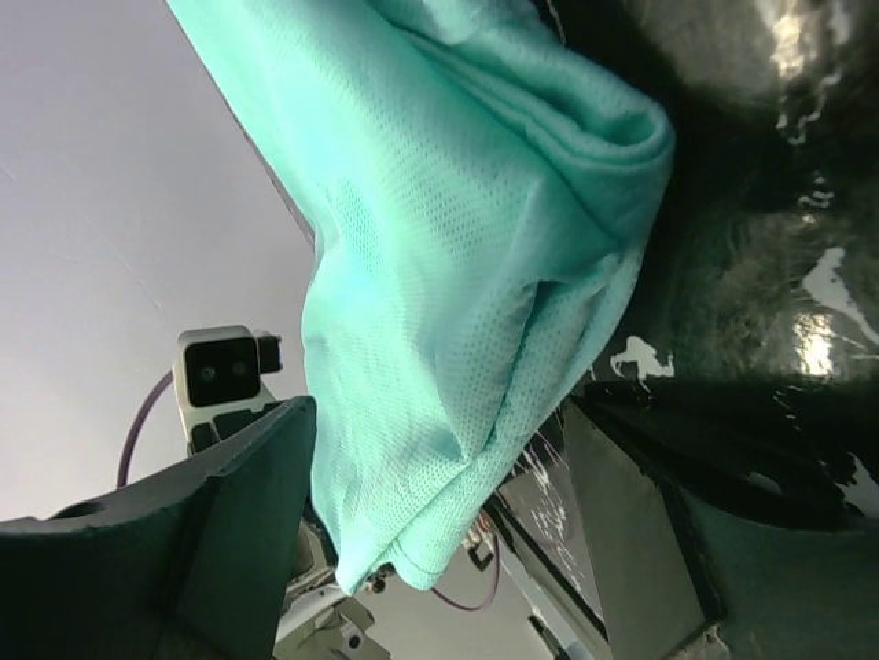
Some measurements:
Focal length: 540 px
<question>What's the straight-line gap from fingertip to the teal cloth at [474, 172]?
A: 3.2 inches
B: 2.1 inches
C: 1.4 inches
D: 0.9 inches</question>
<answer>A</answer>
